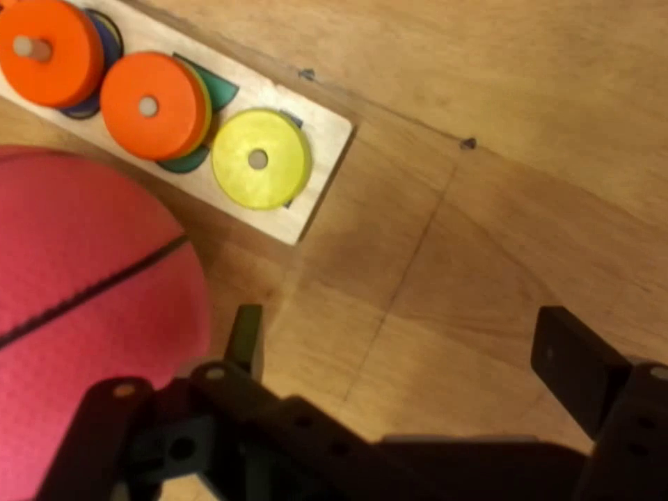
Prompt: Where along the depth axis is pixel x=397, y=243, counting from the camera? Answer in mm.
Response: ~213 millimeters

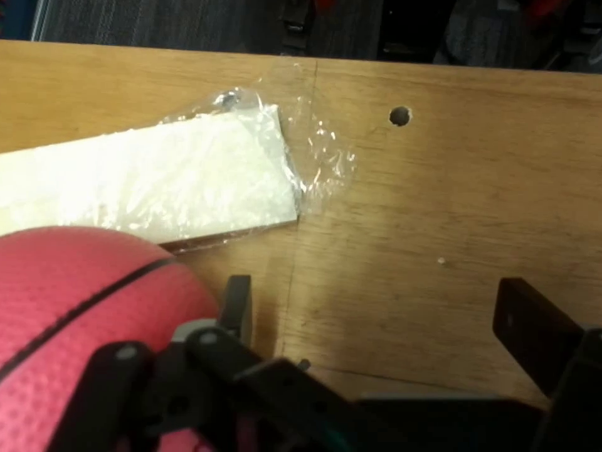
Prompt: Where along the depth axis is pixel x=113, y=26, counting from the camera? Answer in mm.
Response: ~1206 millimeters

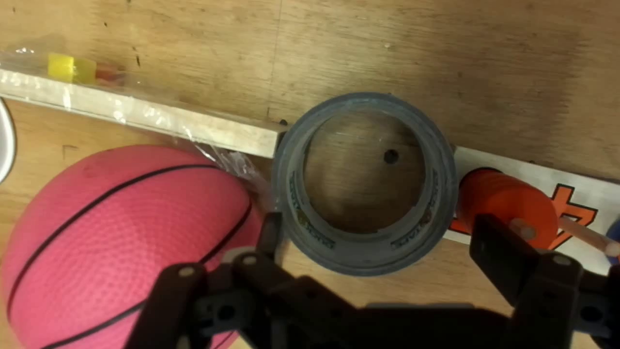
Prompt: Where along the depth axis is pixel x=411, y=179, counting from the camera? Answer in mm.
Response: ~216 millimeters

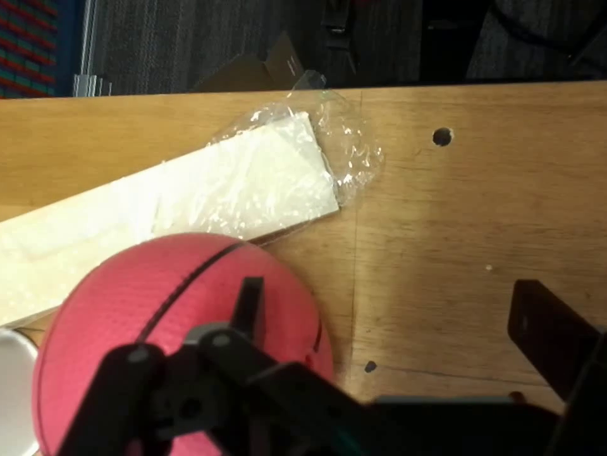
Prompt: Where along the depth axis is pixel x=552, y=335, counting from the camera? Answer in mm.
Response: ~134 millimeters

